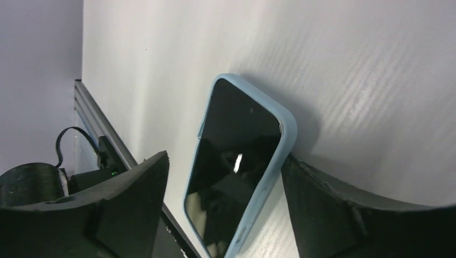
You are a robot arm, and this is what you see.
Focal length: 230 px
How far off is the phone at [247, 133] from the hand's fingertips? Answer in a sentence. From the fingertips, the distance to the phone comes to 2.1 cm.
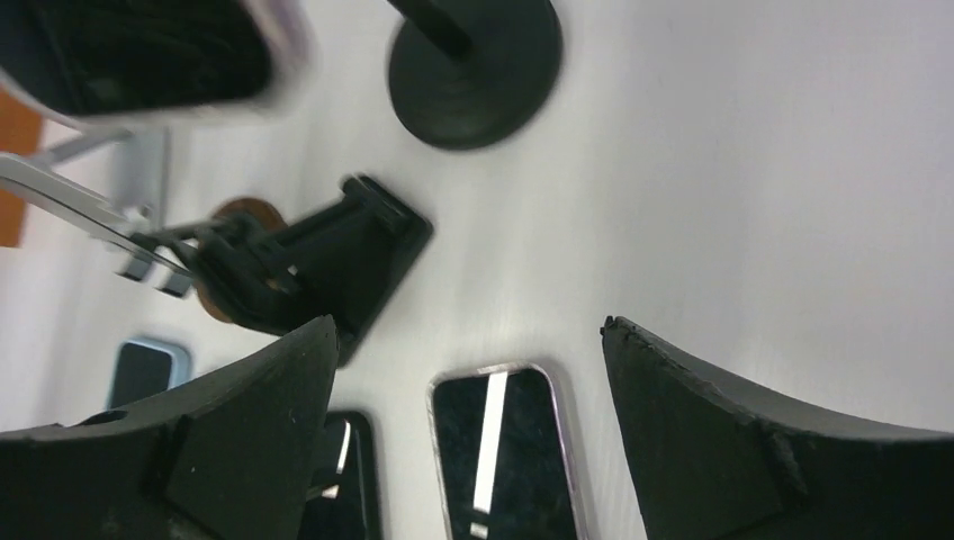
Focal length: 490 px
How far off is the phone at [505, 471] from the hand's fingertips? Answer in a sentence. From the fingertips, the distance to the phone at [505, 471] comes to 13.9 cm.
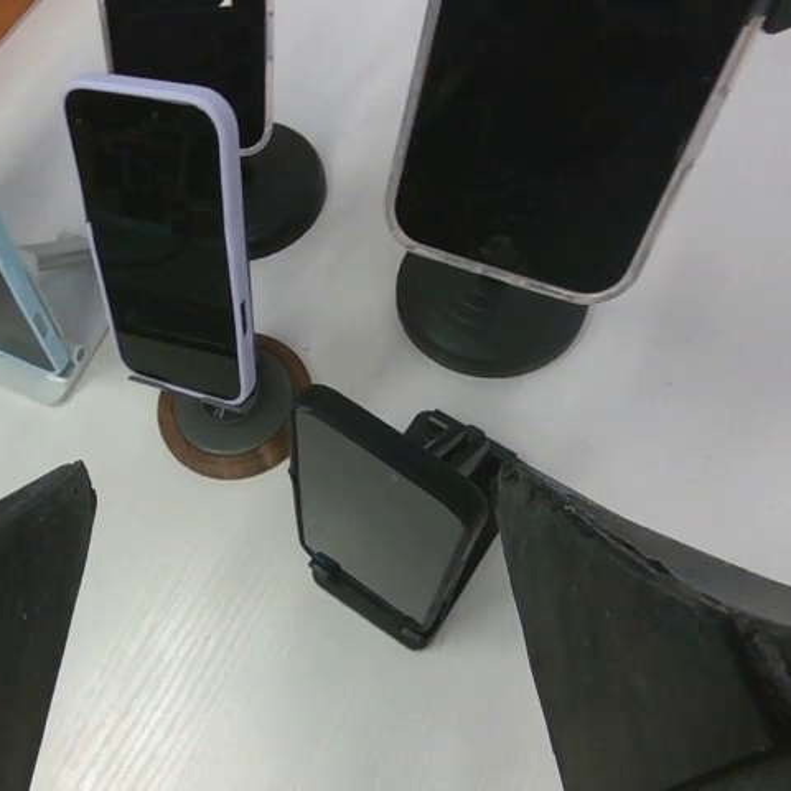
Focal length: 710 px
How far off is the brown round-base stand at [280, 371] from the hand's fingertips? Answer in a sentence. From the fingertips, the distance to the brown round-base stand comes to 27.4 cm.
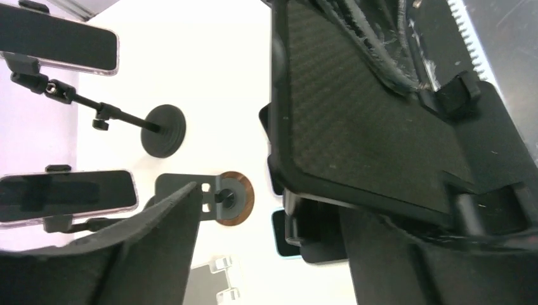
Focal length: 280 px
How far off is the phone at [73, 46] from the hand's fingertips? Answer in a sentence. From the fingertips, the distance to the phone at [73, 46] comes to 34.2 cm.
